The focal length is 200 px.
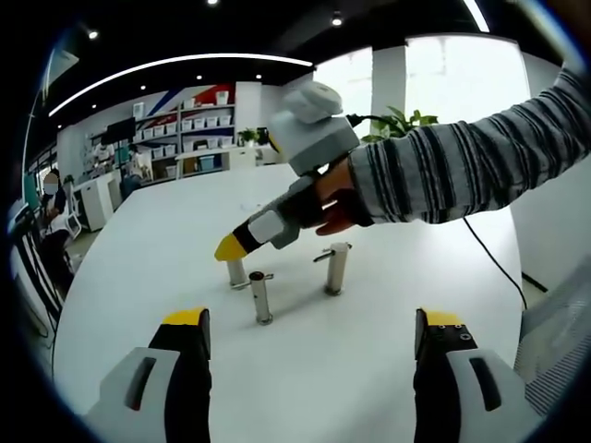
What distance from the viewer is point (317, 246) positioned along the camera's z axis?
32.0 centimetres

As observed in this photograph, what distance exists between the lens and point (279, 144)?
0.506ft

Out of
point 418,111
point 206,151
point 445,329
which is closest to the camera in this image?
point 445,329

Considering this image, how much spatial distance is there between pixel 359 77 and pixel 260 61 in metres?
2.646

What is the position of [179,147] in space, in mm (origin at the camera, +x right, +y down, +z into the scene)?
(-3081, -1893, 3678)

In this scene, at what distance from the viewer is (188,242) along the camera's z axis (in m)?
0.309

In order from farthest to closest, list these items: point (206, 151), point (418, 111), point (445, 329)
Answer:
point (206, 151) → point (418, 111) → point (445, 329)

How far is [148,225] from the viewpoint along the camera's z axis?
356 mm

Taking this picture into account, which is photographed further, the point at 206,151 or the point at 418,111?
the point at 206,151

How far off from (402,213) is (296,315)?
145 mm

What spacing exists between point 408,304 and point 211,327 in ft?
0.743

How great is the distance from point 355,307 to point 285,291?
0.279 feet

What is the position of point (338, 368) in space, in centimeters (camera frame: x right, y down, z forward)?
(2.6, 12.5, 13.7)

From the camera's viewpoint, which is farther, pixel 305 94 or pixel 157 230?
pixel 157 230

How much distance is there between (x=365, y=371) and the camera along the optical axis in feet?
0.434

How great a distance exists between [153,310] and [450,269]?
1.422ft

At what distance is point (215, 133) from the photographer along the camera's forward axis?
4.085 meters

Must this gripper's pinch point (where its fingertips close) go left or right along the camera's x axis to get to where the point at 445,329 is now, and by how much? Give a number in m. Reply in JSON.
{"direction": "right", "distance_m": 0.065}

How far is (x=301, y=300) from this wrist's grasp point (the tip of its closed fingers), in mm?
103

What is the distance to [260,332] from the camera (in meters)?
0.170

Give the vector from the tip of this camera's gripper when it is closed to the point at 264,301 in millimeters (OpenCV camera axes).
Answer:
(-43, 10, 51)

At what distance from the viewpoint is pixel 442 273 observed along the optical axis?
0.251m

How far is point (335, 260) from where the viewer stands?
0.202 m

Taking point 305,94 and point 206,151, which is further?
point 206,151

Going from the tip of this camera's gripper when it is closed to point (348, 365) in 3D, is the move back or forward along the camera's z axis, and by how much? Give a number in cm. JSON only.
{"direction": "forward", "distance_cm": 2.4}

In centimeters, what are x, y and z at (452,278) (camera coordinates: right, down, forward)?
(22.5, 8.2, 23.9)

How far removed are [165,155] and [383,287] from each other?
5.178 meters
